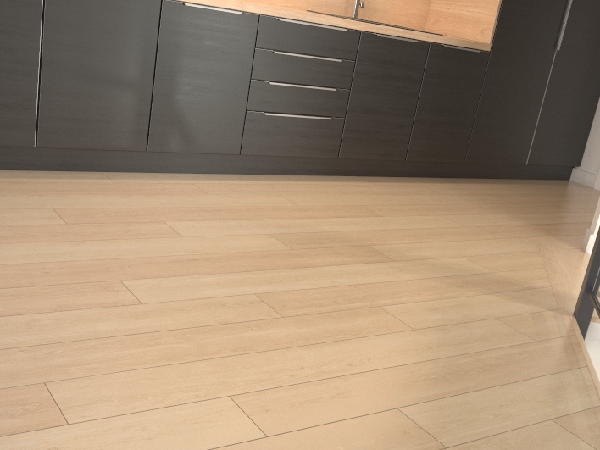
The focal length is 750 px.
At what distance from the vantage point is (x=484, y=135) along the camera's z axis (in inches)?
187

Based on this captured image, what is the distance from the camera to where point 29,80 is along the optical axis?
10.4ft

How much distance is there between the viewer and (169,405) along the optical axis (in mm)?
1687

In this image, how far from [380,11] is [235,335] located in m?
3.20

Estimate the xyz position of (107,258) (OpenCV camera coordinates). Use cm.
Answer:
(-63, 11, 249)

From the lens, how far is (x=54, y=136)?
330 cm

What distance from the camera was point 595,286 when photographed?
8.46 feet

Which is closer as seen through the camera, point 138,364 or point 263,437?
point 263,437

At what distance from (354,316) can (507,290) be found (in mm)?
790

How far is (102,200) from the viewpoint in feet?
10.2

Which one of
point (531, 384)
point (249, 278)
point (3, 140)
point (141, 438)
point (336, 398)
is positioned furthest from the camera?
point (3, 140)

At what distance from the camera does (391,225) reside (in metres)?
3.47

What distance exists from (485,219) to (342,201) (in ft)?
2.49

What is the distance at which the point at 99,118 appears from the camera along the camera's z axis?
11.1 ft

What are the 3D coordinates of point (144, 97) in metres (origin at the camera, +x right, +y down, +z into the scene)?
(-0.71, -0.58, 3.46)

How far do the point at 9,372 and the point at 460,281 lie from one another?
1.71 m

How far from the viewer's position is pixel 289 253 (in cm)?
283

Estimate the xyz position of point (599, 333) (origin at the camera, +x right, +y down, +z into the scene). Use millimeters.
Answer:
(1100, 398, 2716)

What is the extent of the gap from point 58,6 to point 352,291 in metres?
1.72

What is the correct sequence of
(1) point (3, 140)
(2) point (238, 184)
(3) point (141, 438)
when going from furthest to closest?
1. (2) point (238, 184)
2. (1) point (3, 140)
3. (3) point (141, 438)

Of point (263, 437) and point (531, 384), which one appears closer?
point (263, 437)

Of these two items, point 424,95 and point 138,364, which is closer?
point 138,364

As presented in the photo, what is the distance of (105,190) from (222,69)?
84cm
